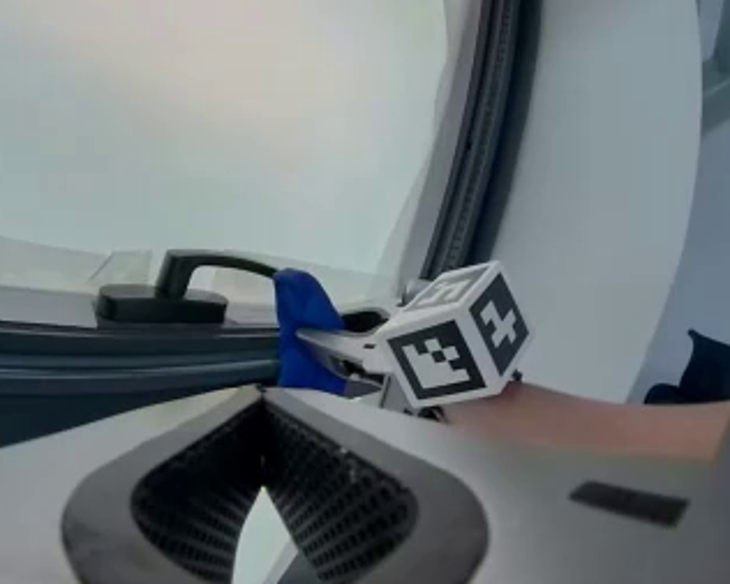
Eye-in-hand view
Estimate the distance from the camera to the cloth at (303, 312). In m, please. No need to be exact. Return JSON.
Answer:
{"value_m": 0.34}
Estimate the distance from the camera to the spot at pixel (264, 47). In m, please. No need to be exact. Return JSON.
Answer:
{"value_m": 0.26}
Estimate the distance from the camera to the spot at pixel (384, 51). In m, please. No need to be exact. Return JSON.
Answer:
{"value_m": 0.37}
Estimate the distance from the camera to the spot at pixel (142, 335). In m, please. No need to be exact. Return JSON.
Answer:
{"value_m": 0.23}
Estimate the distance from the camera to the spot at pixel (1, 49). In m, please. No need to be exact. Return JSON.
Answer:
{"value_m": 0.11}
